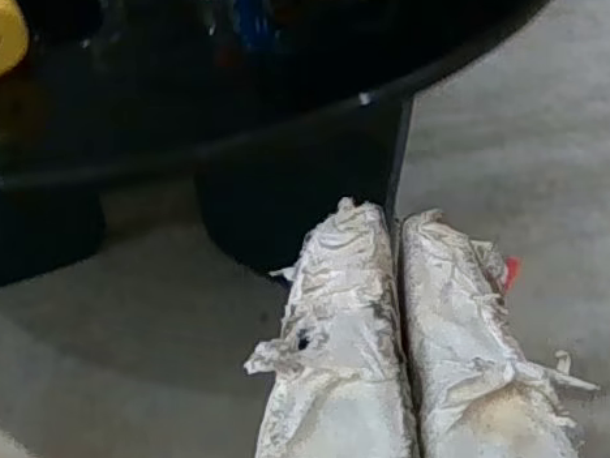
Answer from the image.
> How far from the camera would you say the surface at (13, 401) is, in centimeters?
91.9
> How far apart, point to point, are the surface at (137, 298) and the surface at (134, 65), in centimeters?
47.6
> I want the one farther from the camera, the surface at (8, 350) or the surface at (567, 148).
surface at (567, 148)
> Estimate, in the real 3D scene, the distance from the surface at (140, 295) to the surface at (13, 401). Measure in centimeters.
19.4
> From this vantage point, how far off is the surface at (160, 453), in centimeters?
85.2
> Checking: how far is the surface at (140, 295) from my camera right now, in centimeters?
102.7
